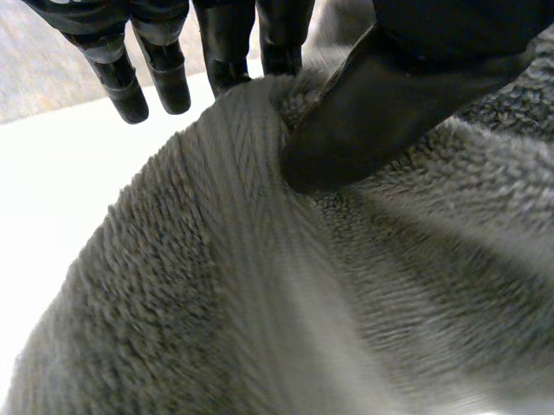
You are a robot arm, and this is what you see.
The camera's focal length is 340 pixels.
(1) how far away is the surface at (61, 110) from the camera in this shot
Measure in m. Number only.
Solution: 0.577
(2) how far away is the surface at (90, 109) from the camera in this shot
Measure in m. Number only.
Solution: 0.556
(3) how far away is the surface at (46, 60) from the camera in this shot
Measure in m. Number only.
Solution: 0.557
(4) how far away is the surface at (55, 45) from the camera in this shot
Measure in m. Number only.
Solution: 0.556
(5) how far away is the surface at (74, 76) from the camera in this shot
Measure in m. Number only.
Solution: 0.587
